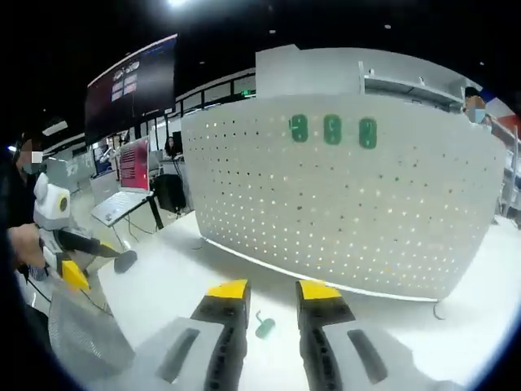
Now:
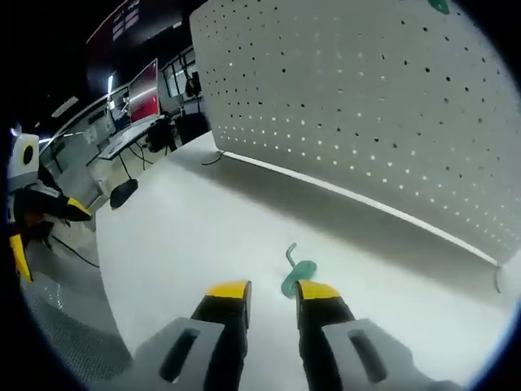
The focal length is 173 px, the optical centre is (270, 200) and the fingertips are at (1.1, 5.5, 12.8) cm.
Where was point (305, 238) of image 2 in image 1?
[267, 307]
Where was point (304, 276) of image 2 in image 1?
[268, 328]
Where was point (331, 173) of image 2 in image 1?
[290, 262]
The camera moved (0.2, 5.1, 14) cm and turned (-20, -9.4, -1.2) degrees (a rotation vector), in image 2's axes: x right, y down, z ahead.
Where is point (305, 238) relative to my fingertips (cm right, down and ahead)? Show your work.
In image 1: (267, 307)
Lens distortion: too large to triangulate
Depth by eye ≈ 20.5 cm
Right of the camera ≈ 4.3 cm
Down from the camera ≈ 4.7 cm
Offset = (right, down, depth) - fingertips = (4.3, 4.7, 20.5) - (1.1, 5.5, 12.8) = (3.2, -0.8, 7.7) cm
If I closed now, would that point be between the fingertips? no
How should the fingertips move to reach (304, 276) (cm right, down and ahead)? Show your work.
In image 1: (268, 328)
Lens distortion: too large to triangulate
Depth by eye ≈ 16.2 cm
Right of the camera ≈ 3.4 cm
Down from the camera ≈ 7.8 cm
Offset = (right, down, depth) - fingertips = (3.4, 7.8, 16.2) - (1.1, 5.5, 12.8) = (2.3, 2.3, 3.4) cm
If I closed now, would that point be between the fingertips? no
